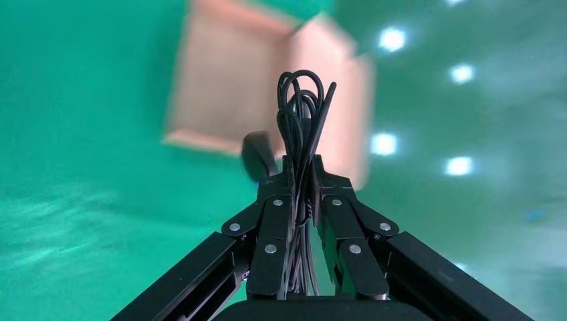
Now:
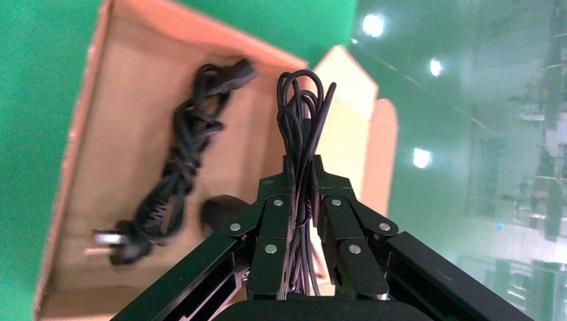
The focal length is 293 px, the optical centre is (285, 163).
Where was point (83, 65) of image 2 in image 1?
[188, 27]
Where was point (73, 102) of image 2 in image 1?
[183, 45]
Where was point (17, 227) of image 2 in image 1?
[161, 100]
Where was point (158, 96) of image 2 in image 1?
[222, 44]
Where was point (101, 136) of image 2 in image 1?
[196, 62]
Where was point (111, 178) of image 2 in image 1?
[201, 83]
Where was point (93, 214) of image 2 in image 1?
[193, 100]
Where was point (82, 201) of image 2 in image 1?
[188, 93]
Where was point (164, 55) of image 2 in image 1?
[225, 23]
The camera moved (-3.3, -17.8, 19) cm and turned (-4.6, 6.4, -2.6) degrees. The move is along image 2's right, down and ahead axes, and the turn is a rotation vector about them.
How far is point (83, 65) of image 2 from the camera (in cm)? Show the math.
In image 1: (188, 27)
Lens distortion: small
Without the rotation = (188, 27) rotated by (4.6, -6.4, 2.6) degrees = (152, -15)
Shift in y = -15 - 65 = -80 px
Pixels from centre = -15 - 163 = -178 px
Depth = (focal length · move down - pixels from centre · move ahead) / shift = (293 · (-17.8) - (-178) · 19) / (-80) = (-5215.4 - (-3382)) / (-80) = -1833.4 / (-80) = 22.9 cm
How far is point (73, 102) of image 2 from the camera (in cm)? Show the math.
In image 1: (183, 45)
Lens distortion: small
Without the rotation = (183, 45) rotated by (4.6, -6.4, 2.6) degrees = (146, 4)
Shift in y = 4 - 102 = -98 px
Pixels from centre = 4 - 163 = -159 px
Depth = (focal length · move down - pixels from centre · move ahead) / shift = (293 · (-17.8) - (-159) · 19) / (-98) = (-5215.4 - (-3021)) / (-98) = -2194.4 / (-98) = 22.4 cm
